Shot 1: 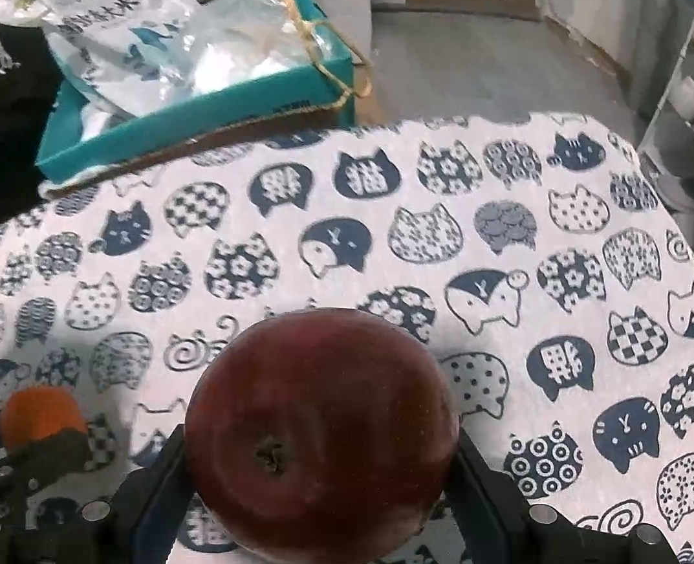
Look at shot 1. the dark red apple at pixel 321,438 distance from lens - 7 centimeters
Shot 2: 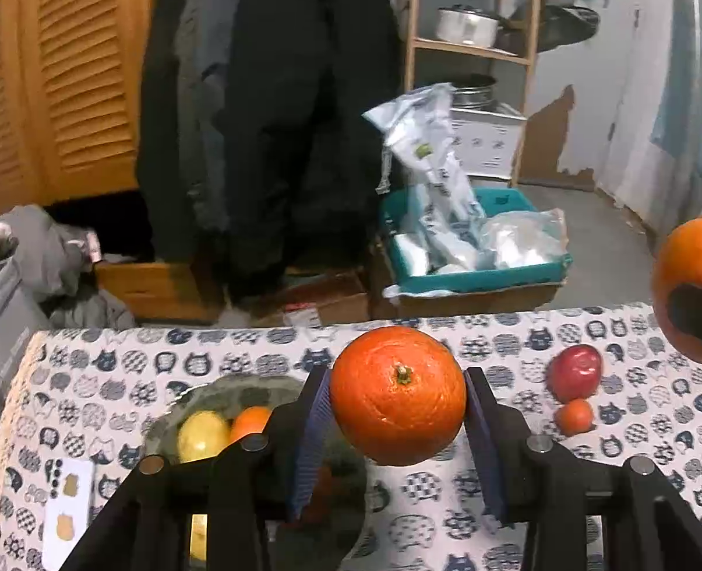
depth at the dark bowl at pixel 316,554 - 26 centimeters
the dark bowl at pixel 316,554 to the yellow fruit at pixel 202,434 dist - 16 centimeters
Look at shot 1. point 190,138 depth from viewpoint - 37 centimeters
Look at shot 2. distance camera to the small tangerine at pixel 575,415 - 33 centimeters
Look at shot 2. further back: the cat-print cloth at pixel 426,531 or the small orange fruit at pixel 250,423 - the small orange fruit
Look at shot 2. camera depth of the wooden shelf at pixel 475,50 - 64 centimeters
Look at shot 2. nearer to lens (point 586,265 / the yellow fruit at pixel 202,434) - the yellow fruit at pixel 202,434
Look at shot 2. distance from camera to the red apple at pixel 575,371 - 35 centimeters
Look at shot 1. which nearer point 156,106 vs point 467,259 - point 467,259
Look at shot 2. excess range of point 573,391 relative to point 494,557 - 11 centimeters
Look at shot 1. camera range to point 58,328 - 20 centimeters
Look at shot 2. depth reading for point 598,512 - 5 centimeters
